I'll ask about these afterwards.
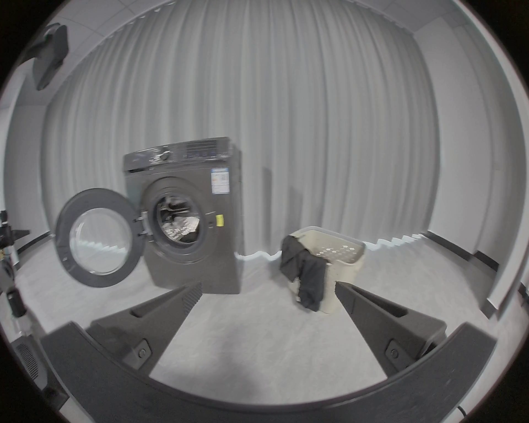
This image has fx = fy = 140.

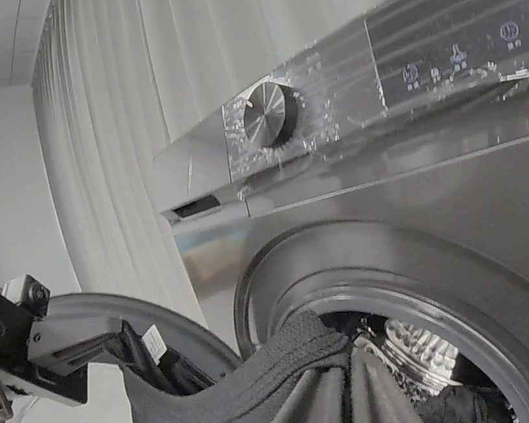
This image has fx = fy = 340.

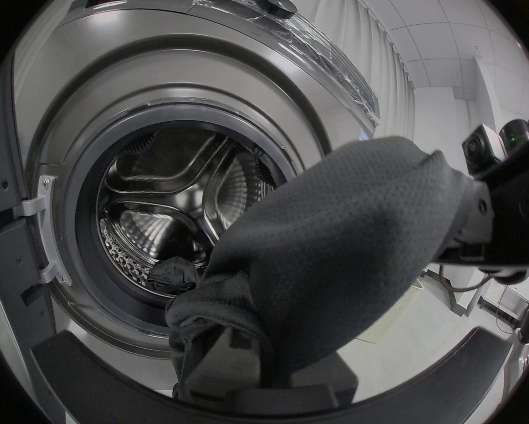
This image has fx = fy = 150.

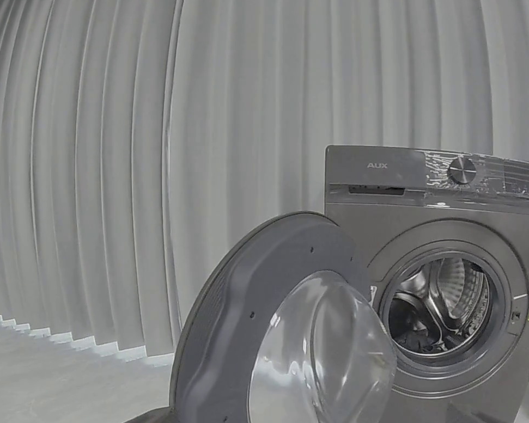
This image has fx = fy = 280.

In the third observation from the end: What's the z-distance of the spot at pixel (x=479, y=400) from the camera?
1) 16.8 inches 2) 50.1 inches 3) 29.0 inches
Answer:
1
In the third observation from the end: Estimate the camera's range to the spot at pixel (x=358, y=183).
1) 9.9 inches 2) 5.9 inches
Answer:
1
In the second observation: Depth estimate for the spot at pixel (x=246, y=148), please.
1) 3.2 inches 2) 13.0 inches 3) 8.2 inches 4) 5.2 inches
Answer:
2
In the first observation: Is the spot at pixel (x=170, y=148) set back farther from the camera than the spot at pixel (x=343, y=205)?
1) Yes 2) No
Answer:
2
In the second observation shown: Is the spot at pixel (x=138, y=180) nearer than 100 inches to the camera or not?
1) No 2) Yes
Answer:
2
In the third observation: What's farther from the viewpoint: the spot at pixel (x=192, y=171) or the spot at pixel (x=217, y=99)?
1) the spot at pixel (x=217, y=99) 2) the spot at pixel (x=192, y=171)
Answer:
2
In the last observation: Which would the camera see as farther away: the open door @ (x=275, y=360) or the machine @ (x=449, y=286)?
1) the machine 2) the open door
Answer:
1
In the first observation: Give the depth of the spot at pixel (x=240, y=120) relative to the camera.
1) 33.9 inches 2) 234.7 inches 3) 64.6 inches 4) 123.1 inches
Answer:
1
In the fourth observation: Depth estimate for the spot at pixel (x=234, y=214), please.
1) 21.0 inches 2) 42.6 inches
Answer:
2
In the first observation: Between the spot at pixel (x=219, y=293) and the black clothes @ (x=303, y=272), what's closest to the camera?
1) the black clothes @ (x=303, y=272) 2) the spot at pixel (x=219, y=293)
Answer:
1
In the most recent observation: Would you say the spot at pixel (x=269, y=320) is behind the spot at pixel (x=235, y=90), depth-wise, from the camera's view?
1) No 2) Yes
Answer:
1
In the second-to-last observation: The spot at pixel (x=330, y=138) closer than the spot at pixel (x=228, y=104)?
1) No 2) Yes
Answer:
1
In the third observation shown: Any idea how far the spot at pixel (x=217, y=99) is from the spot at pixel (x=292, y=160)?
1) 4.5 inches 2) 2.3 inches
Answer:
1
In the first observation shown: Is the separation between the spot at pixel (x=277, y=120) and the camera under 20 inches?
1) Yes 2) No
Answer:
2
